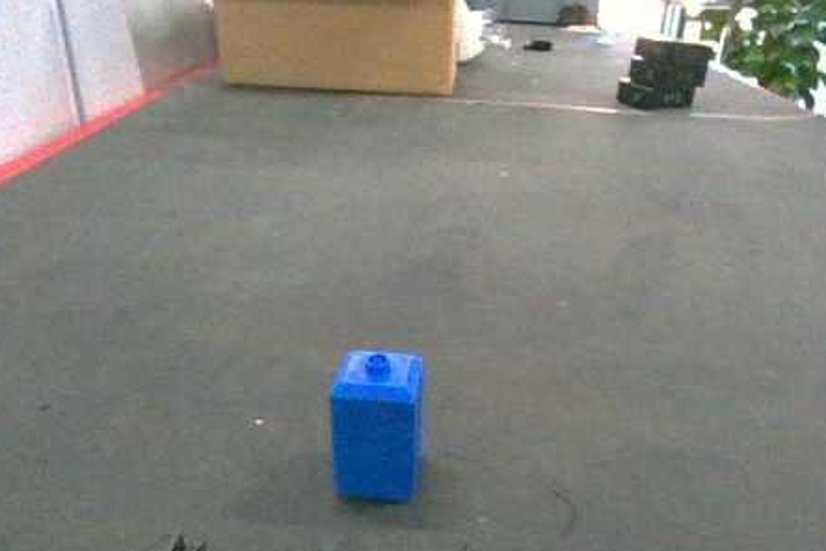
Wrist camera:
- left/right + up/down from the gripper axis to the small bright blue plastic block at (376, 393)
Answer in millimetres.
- The gripper should go 46 millimetres left and 138 millimetres down.
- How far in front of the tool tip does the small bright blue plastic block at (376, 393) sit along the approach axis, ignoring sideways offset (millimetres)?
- 256 millimetres more.
